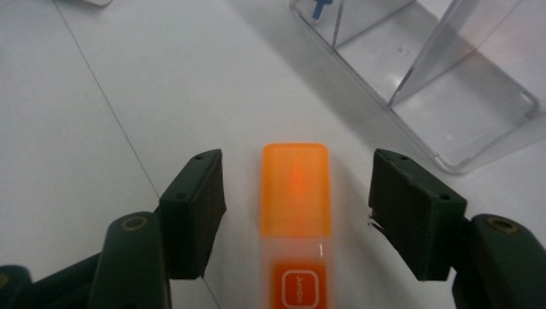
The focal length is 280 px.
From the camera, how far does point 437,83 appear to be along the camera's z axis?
0.13 meters

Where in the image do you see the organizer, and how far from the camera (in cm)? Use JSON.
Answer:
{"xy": [450, 83], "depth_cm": 13.3}

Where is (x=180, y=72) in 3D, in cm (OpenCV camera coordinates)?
(-4.8, -4.3, 14.8)

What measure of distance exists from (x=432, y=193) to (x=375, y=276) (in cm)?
5.5

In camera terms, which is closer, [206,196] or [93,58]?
[206,196]

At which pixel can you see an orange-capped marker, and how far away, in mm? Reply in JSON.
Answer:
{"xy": [296, 187], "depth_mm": 103}

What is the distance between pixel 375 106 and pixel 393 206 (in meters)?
0.07

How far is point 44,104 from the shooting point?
0.15m

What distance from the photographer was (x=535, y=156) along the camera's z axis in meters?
0.12

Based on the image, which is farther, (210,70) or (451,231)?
(210,70)

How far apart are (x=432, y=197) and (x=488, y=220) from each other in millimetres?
13

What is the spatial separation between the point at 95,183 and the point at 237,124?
7.1 cm

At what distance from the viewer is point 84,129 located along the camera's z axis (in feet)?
0.46

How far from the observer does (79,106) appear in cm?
14.5

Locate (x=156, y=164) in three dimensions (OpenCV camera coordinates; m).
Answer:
(-0.054, 0.005, 0.130)

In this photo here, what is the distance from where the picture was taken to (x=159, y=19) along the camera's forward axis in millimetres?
162

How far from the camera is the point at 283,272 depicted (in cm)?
9.4

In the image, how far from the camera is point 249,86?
0.14m

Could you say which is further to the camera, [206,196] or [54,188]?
[54,188]
